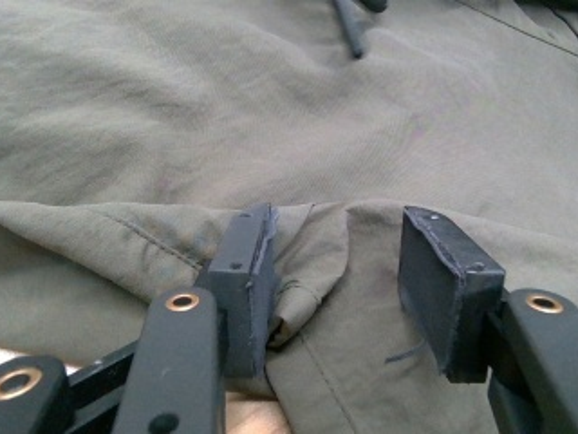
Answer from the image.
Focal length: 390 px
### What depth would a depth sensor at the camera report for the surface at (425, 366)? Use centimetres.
9.3

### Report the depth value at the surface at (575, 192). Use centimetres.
15.1

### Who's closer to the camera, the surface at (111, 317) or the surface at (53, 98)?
surface at (111, 317)

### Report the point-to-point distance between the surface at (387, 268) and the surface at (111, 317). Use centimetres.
7.1

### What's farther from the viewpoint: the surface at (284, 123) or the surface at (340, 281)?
surface at (284, 123)

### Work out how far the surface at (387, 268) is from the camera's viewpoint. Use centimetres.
10.8

